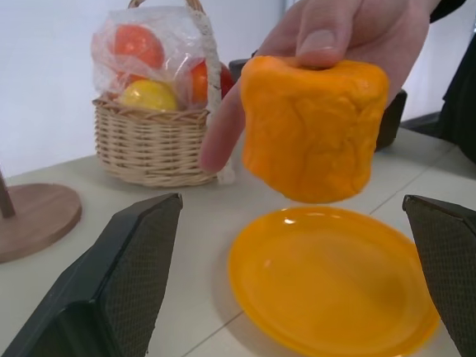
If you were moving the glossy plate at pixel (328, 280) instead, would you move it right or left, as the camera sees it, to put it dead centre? left
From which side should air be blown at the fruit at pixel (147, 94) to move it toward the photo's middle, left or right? left
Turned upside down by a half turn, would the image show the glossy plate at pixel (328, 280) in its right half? no
